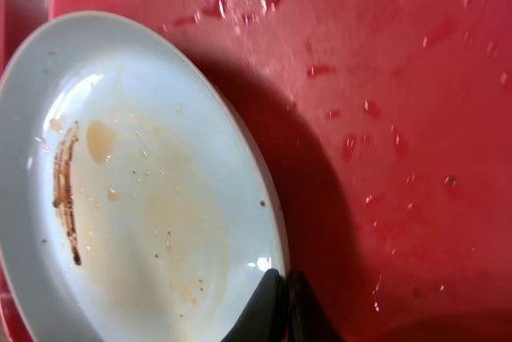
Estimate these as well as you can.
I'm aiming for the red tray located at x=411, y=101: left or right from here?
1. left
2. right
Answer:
2. right
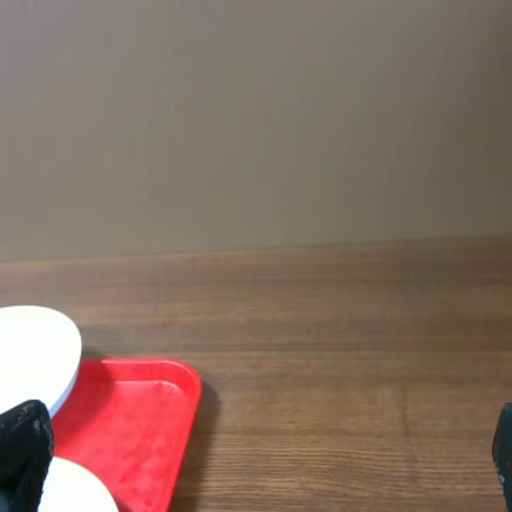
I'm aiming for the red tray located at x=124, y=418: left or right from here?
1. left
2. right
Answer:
1. left
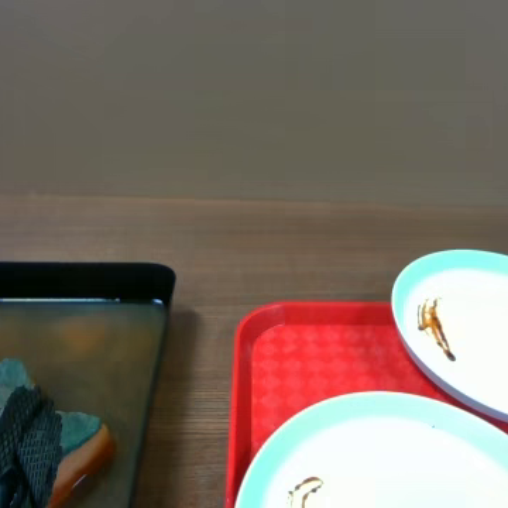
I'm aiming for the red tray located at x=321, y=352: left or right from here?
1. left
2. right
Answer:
2. right
